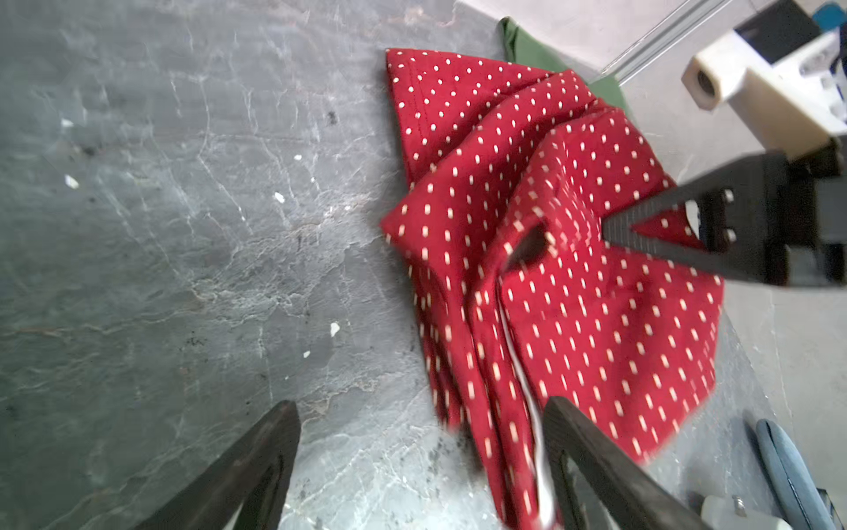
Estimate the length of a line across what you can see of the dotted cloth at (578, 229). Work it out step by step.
Physical size ≈ 17.4 cm
Opposite edges: (417, 311), (672, 182)
Size in the image = √((672 − 417)² + (311 − 182)²) = 286 px
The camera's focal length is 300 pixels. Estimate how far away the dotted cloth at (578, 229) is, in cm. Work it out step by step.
Distance = focal length × physical size / size in the image = 300 × 17.4 / 286 = 18.3 cm
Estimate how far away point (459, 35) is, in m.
0.311
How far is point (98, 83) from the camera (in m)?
0.130
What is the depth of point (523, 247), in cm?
17.0
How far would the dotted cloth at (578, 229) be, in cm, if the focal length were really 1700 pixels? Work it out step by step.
Distance = focal length × physical size / size in the image = 1700 × 17.4 / 286 = 103.4 cm
